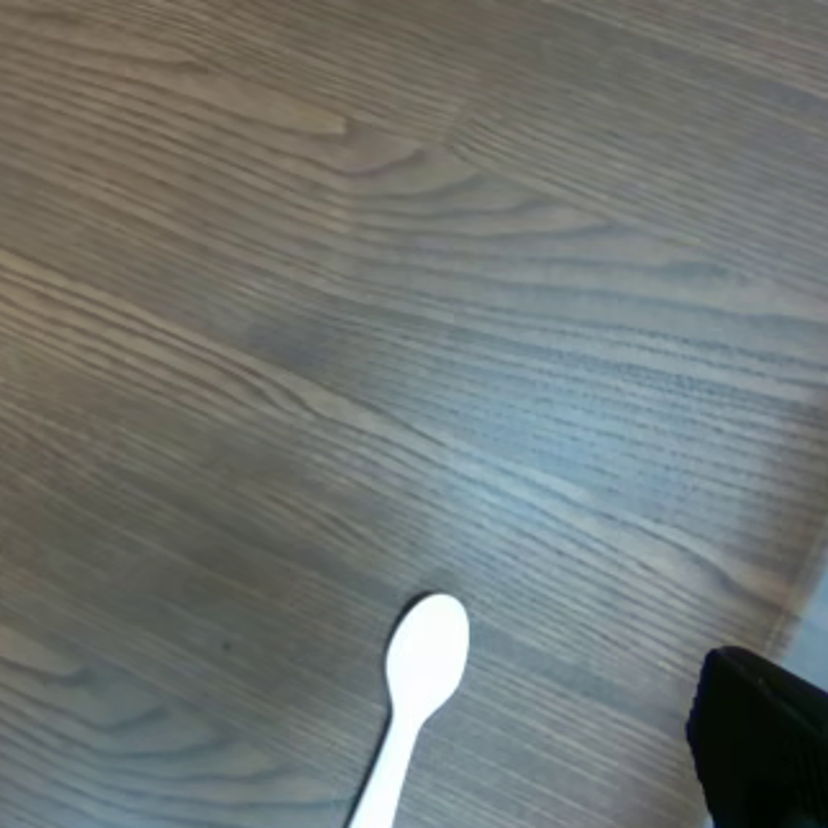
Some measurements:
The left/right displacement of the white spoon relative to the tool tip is 2.3 in to the right.
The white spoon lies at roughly 14.3 in from the camera.
